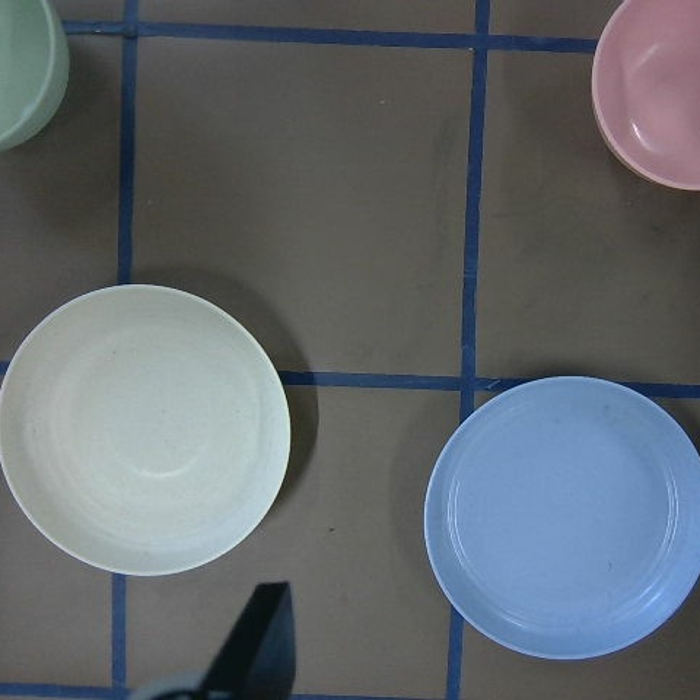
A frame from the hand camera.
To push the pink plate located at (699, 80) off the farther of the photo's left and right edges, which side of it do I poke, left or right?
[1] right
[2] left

1

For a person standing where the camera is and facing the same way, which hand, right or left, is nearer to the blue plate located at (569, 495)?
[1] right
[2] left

1

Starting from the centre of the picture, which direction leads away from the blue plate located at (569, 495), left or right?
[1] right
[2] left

2

